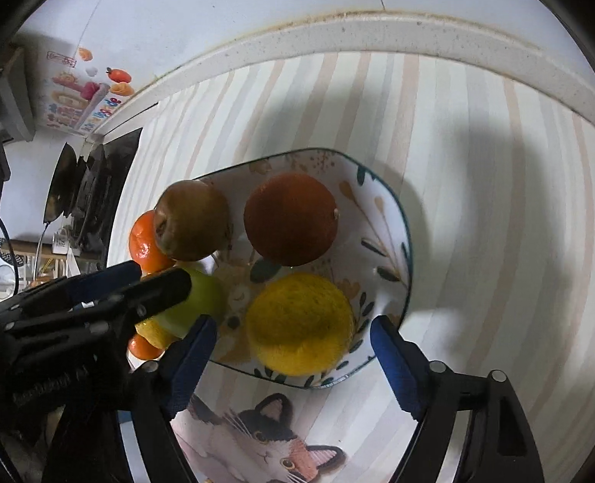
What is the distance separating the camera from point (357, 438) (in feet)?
0.43

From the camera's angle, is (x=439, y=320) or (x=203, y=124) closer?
(x=439, y=320)

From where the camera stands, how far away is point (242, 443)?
0.17 meters

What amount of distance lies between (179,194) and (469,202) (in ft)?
0.66

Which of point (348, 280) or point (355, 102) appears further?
point (355, 102)

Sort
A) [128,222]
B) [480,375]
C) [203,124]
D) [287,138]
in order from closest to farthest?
[480,375], [287,138], [203,124], [128,222]

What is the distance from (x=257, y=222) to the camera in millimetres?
128

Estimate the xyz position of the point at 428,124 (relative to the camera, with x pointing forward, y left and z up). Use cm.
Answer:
(14.3, -9.8, 8.9)

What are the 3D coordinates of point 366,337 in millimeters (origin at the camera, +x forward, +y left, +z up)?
(126, -40, -56)

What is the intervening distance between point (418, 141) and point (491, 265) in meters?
0.10

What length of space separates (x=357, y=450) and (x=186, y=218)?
22.3cm

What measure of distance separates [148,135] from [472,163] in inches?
18.66

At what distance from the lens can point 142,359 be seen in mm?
206

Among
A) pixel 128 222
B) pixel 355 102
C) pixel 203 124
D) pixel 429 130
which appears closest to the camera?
pixel 429 130

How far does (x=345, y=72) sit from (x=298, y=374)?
0.807ft

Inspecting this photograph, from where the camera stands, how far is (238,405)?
182mm

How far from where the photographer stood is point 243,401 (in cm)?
18.0

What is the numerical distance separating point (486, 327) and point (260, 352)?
14.3 cm

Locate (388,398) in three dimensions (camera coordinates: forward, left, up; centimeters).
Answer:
(13.0, -6.5, -10.8)

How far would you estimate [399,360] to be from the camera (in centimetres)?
7.7

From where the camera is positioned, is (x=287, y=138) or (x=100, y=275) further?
(x=287, y=138)

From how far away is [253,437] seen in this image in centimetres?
17.0

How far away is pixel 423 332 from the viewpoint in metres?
0.13
